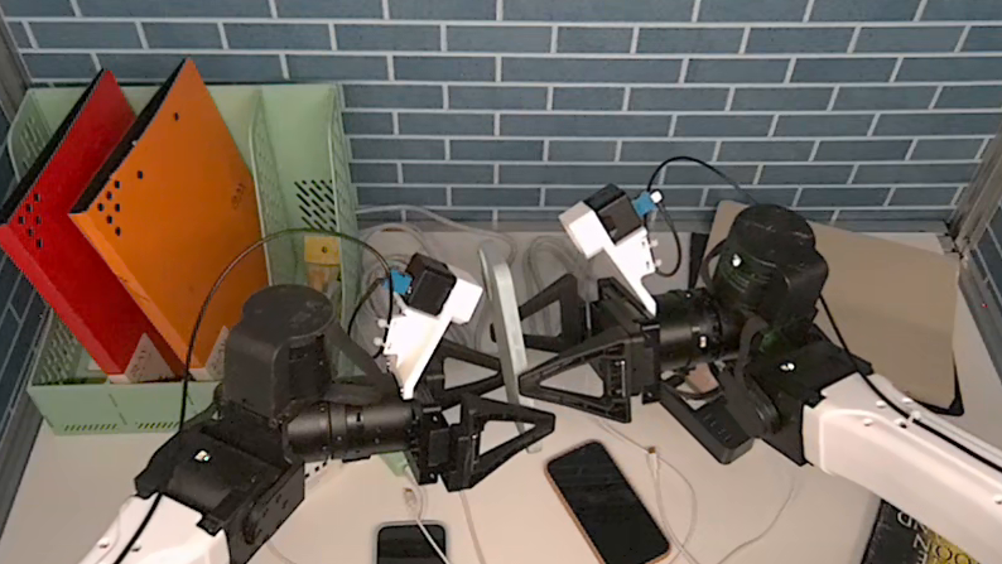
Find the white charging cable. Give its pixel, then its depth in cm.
(704, 562), 93.8 cm
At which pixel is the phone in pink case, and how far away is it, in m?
(620, 528), 0.952 m
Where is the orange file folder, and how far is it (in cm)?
(153, 203), 85.9 cm
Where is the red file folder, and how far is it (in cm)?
(37, 222), 84.2 cm
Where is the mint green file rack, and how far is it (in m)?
(43, 114), 1.003 m
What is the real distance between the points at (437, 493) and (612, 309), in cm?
41.1
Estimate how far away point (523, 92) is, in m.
1.105
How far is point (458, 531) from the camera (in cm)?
95.8
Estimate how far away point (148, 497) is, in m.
0.539
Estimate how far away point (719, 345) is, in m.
0.675
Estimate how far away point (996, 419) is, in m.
1.074
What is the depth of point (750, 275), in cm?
62.6
